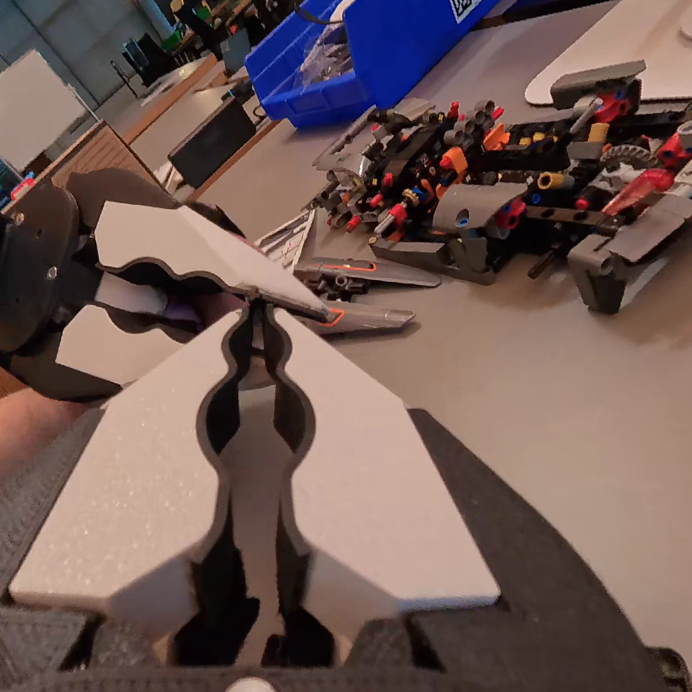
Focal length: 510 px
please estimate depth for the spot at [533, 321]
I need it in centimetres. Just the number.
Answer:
25.7
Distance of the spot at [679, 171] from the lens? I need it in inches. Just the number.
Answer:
10.1
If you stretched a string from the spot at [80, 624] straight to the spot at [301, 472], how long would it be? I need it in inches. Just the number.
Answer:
1.5
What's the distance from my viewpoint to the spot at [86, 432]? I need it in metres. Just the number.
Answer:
0.081
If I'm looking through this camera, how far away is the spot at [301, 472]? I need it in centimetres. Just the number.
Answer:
8.1
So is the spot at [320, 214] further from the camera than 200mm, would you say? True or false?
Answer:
true
